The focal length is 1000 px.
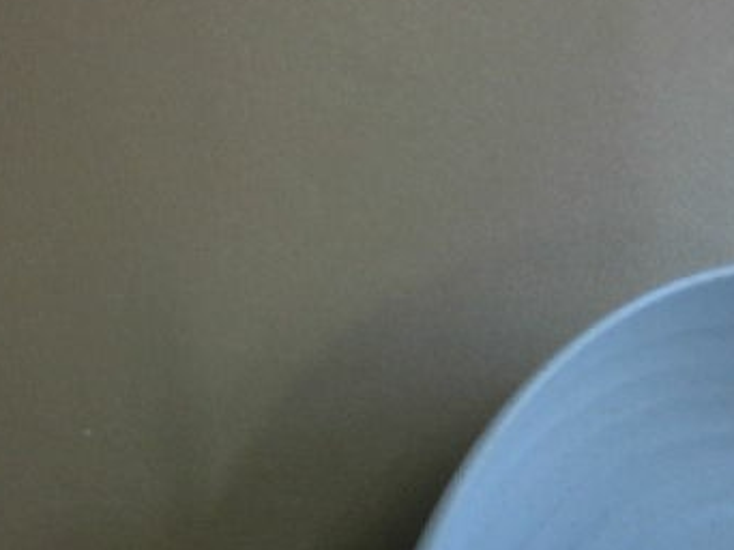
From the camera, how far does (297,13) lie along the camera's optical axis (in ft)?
0.71

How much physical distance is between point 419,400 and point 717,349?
2.50 inches

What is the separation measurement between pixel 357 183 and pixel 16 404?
0.08 m

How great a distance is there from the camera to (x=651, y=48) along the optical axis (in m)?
0.25

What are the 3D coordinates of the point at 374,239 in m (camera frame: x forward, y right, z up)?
(0.209, 0.001, 0.007)

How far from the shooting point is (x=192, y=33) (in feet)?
0.67

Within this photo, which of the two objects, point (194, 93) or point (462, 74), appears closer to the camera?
point (194, 93)

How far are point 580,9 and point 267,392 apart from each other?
0.12m

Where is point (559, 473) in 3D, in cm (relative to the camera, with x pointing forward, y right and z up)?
(19.7, 3.7, -3.9)

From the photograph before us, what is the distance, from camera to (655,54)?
252 millimetres

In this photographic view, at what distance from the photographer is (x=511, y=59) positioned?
23.5cm

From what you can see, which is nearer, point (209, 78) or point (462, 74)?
point (209, 78)

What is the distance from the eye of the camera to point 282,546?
0.18 metres

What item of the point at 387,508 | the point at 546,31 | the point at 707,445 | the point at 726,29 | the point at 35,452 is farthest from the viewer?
the point at 726,29

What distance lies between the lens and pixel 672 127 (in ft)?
0.81

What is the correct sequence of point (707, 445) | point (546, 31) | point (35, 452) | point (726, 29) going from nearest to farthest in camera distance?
1. point (35, 452)
2. point (707, 445)
3. point (546, 31)
4. point (726, 29)

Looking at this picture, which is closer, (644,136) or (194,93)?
(194,93)

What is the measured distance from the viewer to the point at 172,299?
18.8 centimetres

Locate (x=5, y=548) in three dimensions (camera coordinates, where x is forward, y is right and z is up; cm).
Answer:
(16.4, -6.2, -4.7)

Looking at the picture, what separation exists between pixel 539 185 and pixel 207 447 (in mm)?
97

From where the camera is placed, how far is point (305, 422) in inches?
7.56

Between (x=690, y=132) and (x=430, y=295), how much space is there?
0.276 ft
